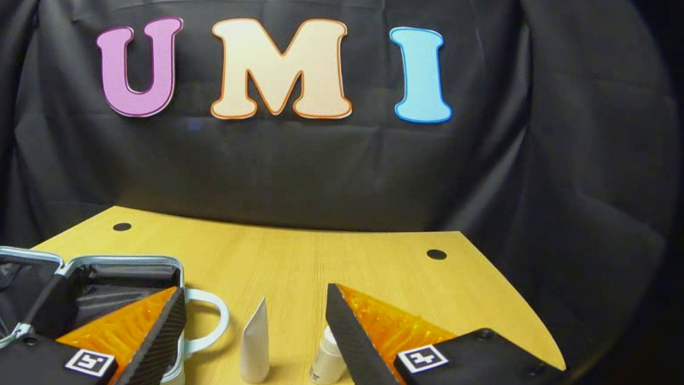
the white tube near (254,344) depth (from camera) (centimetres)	25.6
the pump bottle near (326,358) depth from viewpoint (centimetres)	28.4
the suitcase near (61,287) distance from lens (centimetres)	27.7
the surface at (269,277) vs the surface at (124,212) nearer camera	surface at (269,277)
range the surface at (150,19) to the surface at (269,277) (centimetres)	90.5
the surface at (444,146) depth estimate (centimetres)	82.0
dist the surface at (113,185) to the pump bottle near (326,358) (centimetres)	88.3
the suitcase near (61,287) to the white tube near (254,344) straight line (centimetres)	36.5
